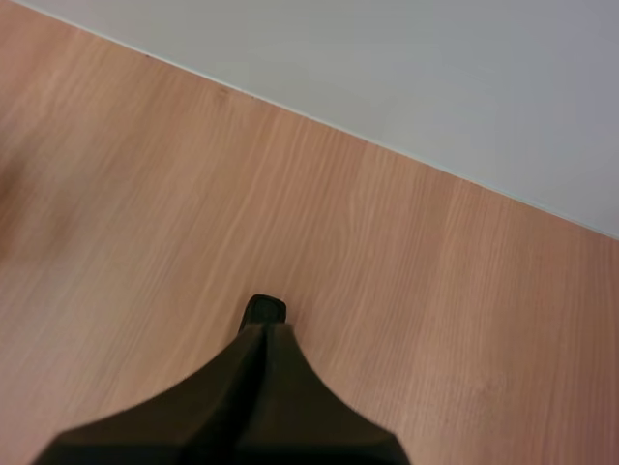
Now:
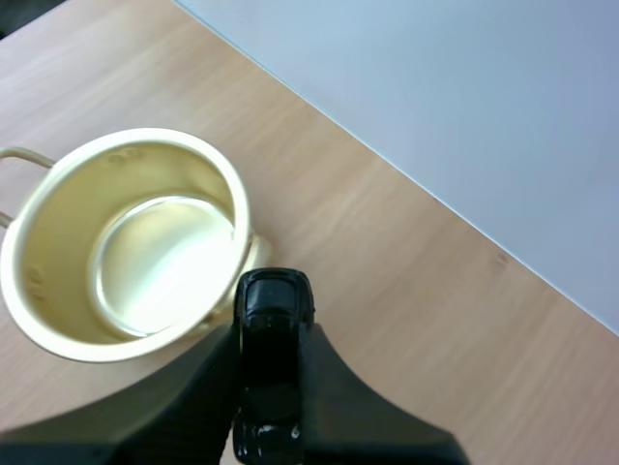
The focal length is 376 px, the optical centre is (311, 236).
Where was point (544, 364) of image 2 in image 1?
[379, 205]
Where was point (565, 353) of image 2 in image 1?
[393, 192]
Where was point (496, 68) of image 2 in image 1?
out of view
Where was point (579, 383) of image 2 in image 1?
[408, 213]
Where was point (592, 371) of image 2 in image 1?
[415, 201]
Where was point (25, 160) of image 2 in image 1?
out of view
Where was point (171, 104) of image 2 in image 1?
out of view
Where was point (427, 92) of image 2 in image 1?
out of view
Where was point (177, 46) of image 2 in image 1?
out of view
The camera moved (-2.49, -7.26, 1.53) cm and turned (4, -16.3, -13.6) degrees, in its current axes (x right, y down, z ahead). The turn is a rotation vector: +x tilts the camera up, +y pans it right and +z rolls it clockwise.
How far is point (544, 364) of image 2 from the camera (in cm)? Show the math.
Match in image 1: (379, 205)
Lens distortion: small
Without the rotation = (379, 205) rotated by (-4, 16.3, 13.6) degrees = (501, 262)
Parallax in y = 262 - 364 = -102 px
Pixels from centre = 262 - 236 = 26 px
Depth = (focal length × move down - pixels from centre × move ahead) / parallax = (376 × (-7.26) - 26 × 1.53) / (-102) = (-2729.76 - 39.78) / (-102) = -2769.54 / (-102) = 27.2 cm
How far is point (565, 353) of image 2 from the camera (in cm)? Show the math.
Match in image 1: (393, 192)
Lens distortion: small
Without the rotation = (393, 192) rotated by (-4, 16.3, 13.6) degrees = (521, 251)
Parallax in y = 251 - 353 = -102 px
Pixels from centre = 251 - 236 = 15 px
Depth = (focal length × move down - pixels from centre × move ahead) / parallax = (376 × (-7.26) - 15 × 1.53) / (-102) = (-2729.76 - 22.95) / (-102) = -2752.71 / (-102) = 27.0 cm
